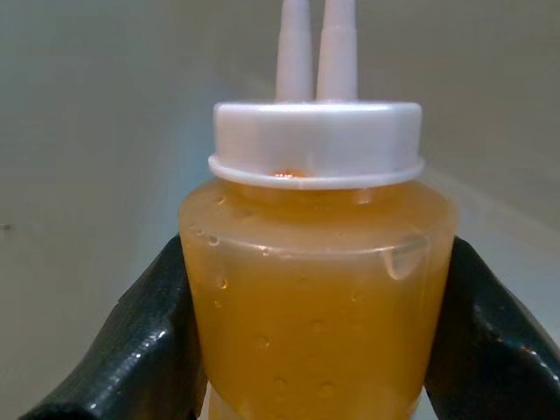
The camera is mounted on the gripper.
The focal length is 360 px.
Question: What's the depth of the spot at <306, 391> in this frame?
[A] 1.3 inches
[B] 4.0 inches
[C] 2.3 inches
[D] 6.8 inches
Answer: C

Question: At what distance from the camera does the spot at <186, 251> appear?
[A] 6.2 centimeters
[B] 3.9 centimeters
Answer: A

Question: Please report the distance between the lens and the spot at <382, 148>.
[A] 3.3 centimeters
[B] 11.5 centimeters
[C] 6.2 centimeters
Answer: C

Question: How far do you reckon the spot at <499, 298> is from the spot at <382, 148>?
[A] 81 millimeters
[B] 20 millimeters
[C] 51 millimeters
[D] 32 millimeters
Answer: D

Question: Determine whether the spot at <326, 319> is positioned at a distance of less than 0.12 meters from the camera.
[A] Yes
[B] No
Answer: A

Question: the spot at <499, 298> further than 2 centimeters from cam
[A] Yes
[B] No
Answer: A

